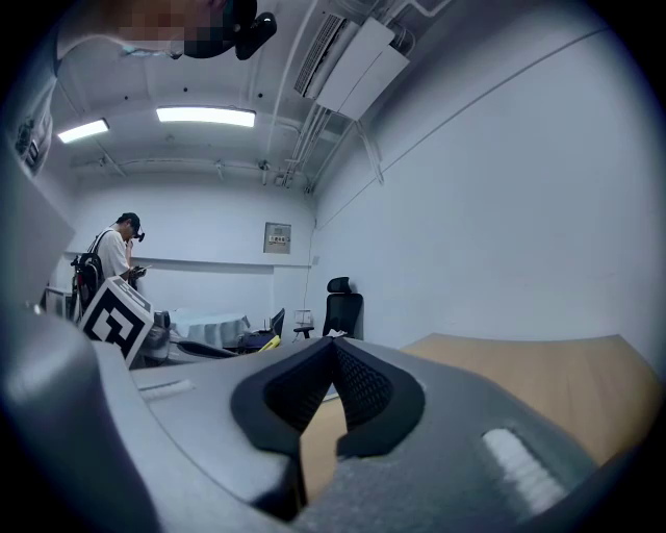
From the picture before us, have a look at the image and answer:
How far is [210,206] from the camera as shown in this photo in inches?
80.78

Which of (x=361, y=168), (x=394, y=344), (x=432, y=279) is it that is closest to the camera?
(x=432, y=279)

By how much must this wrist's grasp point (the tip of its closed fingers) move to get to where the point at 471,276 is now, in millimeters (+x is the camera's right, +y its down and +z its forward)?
(727, 14, 560)

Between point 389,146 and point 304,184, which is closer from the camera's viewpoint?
point 389,146

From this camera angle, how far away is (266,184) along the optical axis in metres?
2.477

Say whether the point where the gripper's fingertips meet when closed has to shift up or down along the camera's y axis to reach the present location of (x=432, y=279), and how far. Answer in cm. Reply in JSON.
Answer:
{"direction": "down", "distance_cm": 4.6}

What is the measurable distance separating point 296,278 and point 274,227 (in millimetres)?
917

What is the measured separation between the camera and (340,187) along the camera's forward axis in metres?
1.982

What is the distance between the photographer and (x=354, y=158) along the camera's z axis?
1688mm

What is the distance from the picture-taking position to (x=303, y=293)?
2547mm

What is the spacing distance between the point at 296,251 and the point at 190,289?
1.773m

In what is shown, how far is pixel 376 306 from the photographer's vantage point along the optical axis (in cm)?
133.7

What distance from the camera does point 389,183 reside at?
1220mm

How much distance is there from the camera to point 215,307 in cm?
200.1

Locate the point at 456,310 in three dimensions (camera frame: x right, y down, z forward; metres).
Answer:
(0.678, 0.261, 0.726)

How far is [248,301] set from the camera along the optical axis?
2.217 metres

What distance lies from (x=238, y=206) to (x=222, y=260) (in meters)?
0.909

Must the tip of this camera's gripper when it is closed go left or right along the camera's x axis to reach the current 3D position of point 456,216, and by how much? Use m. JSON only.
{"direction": "right", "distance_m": 0.704}

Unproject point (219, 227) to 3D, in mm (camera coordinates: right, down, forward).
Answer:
(-1779, -561, 2097)

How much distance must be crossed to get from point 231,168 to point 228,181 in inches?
9.64

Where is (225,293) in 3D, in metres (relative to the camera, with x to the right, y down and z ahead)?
(-1.641, 0.445, 2.089)

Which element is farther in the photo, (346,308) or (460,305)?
(346,308)

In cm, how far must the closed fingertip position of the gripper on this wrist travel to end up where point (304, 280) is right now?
253.3

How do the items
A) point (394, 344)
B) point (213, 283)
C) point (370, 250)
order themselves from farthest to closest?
point (213, 283) > point (370, 250) > point (394, 344)

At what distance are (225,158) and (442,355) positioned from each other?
3.147m

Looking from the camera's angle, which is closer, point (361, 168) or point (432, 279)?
point (432, 279)

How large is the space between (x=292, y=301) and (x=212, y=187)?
7.609 feet
